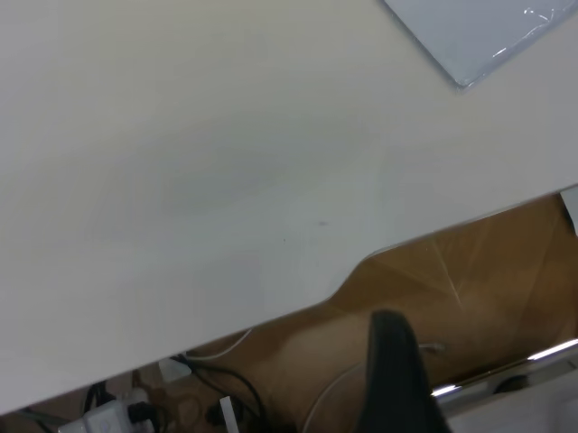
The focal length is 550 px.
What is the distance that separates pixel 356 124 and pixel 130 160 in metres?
0.191

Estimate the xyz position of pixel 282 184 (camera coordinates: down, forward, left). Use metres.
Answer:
(-0.032, 0.459, 0.011)

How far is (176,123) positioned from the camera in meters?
0.469

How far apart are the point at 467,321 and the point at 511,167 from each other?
89.4 centimetres

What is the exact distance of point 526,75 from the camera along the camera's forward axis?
485 mm

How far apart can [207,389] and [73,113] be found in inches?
34.96

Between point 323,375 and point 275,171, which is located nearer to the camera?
point 275,171

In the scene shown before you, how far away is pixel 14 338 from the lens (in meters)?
0.427

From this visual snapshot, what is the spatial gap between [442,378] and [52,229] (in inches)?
40.39

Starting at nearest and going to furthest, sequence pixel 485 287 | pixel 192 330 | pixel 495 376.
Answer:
pixel 192 330
pixel 495 376
pixel 485 287

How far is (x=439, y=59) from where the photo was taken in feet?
1.597

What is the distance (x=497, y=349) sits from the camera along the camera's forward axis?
4.190ft

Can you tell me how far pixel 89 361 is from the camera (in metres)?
0.424

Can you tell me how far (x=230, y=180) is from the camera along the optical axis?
1.503ft

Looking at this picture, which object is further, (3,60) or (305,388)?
(305,388)

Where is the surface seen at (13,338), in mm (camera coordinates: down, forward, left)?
(89, 427, 214)

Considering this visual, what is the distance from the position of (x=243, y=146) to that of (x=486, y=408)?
700 millimetres

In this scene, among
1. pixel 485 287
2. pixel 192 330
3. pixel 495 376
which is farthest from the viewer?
pixel 485 287

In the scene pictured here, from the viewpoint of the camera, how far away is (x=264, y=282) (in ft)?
1.442

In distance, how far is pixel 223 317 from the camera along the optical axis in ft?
1.419

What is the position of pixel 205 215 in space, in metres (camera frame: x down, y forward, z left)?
(-0.007, 0.451, 0.073)

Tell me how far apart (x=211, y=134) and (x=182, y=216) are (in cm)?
7.5
